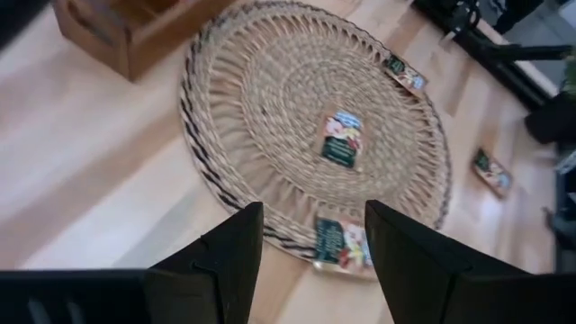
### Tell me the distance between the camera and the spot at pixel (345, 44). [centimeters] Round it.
43cm

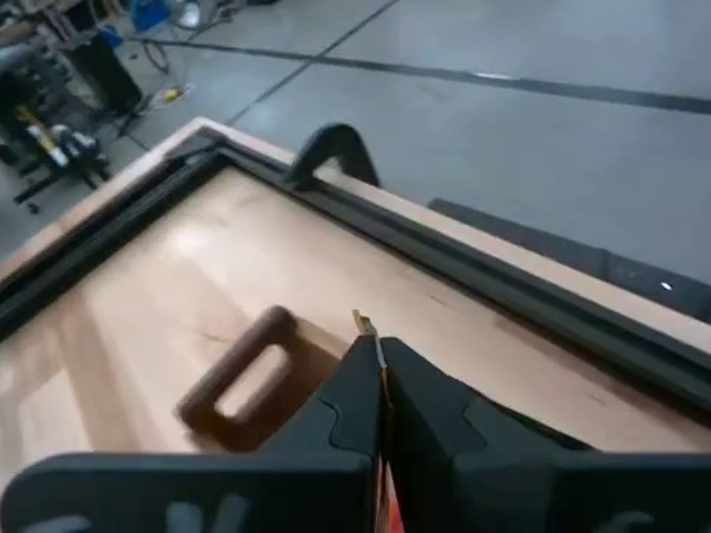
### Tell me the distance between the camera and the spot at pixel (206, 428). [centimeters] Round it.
21cm

